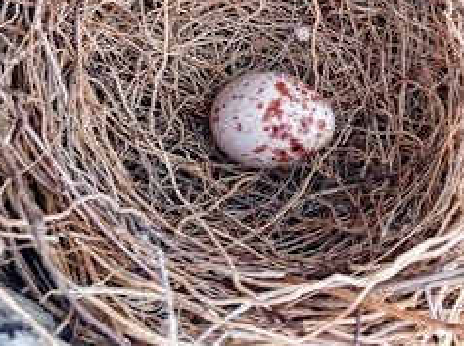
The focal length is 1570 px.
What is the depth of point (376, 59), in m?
0.31
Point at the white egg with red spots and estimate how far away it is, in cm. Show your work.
Location: (271, 120)
Endpoints: (210, 116), (335, 124)
Size in the image = √((335 - 210)² + (124 - 116)²) = 125 px
Physical size ≈ 2.4 cm
Depth = focal length × physical size / size in the image = 1570 × 2.4 / 125 = 30.1 cm
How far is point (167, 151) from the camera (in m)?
0.30
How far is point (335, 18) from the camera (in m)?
0.31
